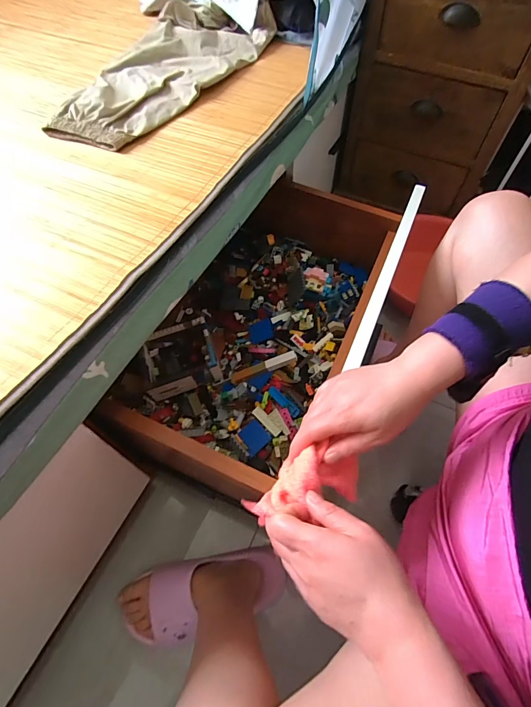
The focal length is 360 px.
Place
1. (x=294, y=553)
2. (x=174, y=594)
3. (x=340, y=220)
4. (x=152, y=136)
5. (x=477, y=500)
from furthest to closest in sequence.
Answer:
1. (x=340, y=220)
2. (x=174, y=594)
3. (x=152, y=136)
4. (x=477, y=500)
5. (x=294, y=553)

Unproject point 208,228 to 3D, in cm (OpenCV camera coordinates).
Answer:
(-7.4, -17.2, 47.9)

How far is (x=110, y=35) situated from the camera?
753 mm

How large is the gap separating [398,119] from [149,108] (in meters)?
0.601

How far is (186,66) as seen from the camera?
25.80 inches

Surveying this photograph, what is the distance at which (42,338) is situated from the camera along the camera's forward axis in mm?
365

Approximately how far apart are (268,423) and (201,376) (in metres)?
0.158

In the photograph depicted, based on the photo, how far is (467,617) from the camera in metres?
0.341

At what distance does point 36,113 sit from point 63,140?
4.87 inches

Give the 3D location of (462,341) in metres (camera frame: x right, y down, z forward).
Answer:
(0.194, -0.013, 0.330)

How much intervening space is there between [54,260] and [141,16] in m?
0.828

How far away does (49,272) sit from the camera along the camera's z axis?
1.321 feet

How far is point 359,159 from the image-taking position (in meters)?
0.917

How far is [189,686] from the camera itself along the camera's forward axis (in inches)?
15.00

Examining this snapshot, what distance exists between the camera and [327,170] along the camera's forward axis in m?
1.132

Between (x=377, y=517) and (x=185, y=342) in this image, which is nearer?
(x=185, y=342)

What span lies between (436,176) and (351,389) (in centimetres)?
80.8

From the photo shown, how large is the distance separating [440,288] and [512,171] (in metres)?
0.517

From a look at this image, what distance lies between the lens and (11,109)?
1.974ft

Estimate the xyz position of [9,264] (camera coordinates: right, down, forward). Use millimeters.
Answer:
(-272, -100, 407)

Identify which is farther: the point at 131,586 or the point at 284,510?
the point at 131,586

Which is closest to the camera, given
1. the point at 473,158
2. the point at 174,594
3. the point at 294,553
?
the point at 294,553

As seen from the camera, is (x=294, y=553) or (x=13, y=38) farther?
(x=13, y=38)
